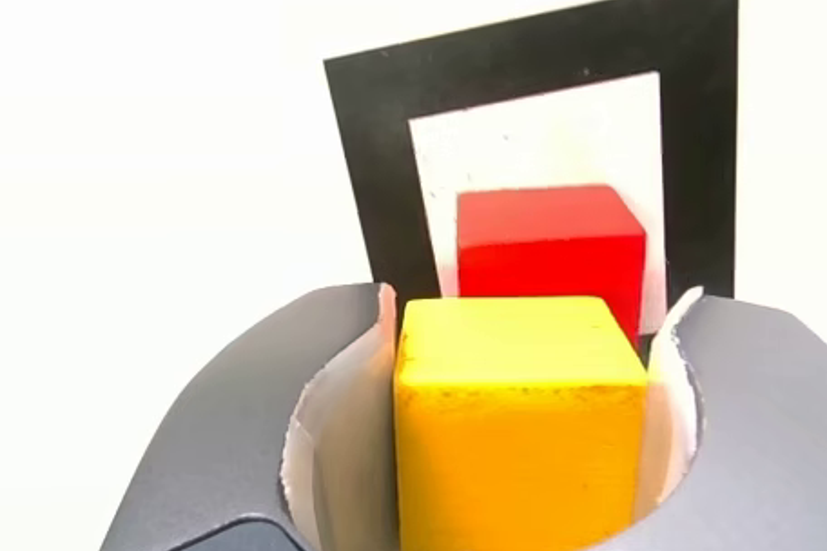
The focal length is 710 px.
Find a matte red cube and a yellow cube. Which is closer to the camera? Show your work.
Matte red cube: pixel (530, 240), depth ≈ 15.1 cm
Yellow cube: pixel (517, 388), depth ≈ 10.5 cm
Compare the depths: 10.5 < 15.1
Closer to the camera: yellow cube
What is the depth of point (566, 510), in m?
0.110
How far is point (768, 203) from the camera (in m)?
0.182
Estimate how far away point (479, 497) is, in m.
0.111
